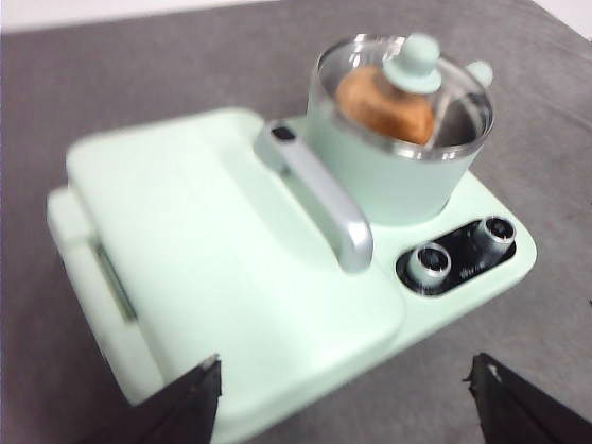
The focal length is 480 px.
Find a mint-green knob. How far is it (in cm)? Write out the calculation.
Location: (411, 71)
Edges: (412, 34), (412, 91)
Size in the image = 91 - 34 = 57 px
Physical size ~ 4.5 cm
Depth = focal length * physical size / size in the image = 480 * 4.5 / 57 = 37.9 cm
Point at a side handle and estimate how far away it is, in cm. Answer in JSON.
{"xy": [281, 149], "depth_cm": 36.4}
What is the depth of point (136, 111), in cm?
52.8
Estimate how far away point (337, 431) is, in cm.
36.9
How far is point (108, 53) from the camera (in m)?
0.578
